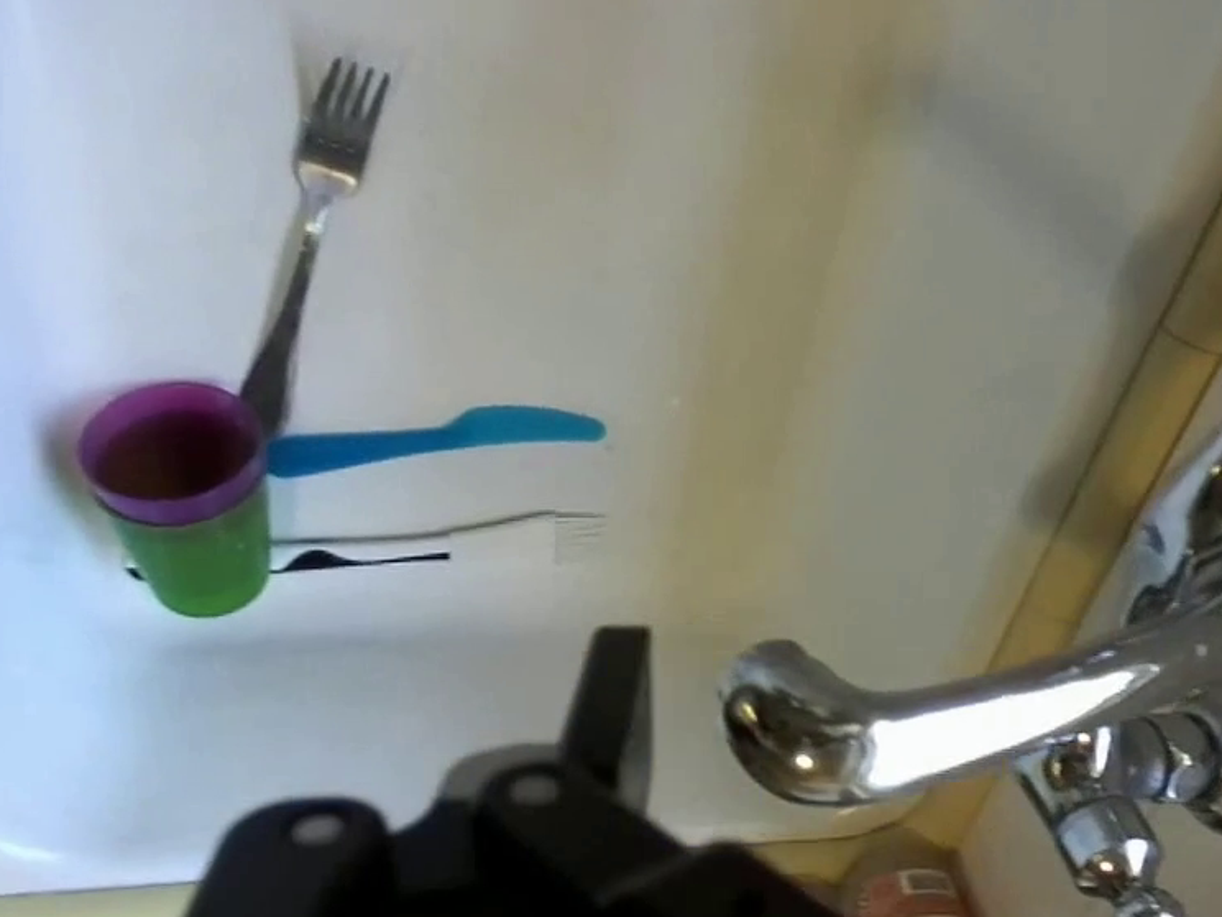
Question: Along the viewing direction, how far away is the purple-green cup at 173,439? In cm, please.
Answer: 57.1 centimetres

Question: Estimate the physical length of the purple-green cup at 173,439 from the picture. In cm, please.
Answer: 11.6 centimetres

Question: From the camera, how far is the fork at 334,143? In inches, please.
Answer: 20.3 inches

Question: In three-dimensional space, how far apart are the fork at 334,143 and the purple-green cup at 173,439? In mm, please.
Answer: 164 millimetres

